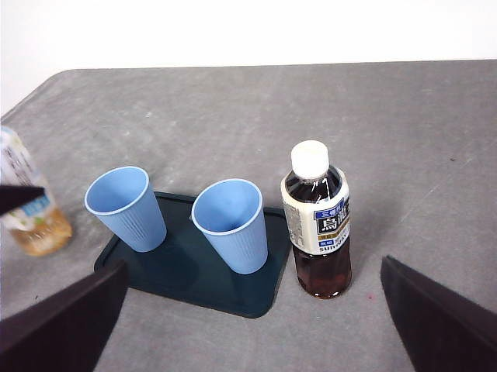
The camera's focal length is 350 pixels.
If the bottle at x=314, y=189 should be pushed away from the blue cup at x=119, y=197, do the fingers go on its left or right side in the camera image? left
Would the blue cup at x=119, y=197 need a longer hook than the cap at x=309, y=154 to pull it in to the camera? yes
Would the cap at x=309, y=154 need a longer hook than the blue cup at x=119, y=197 to pull it in to the camera? no
